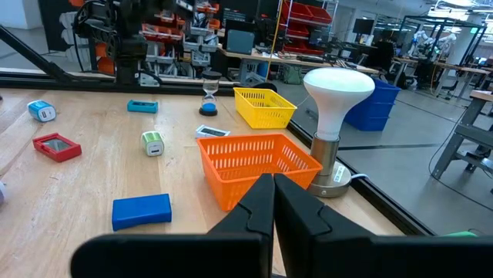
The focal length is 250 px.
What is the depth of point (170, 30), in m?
2.225
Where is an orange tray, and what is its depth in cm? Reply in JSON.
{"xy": [240, 157], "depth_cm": 39.9}
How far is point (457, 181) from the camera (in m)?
2.210
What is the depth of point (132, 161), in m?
0.387
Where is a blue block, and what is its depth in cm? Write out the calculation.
Pixel: (146, 209)
Opposite edges: (113, 215), (170, 206)
Size in the image = √((170 − 113)² + (215 − 206)²) = 58 px
Physical size ≈ 6.0 cm
Distance from the camera = focal length × physical size ÷ size in the image = 250 × 6.0 ÷ 58 = 25.9 cm
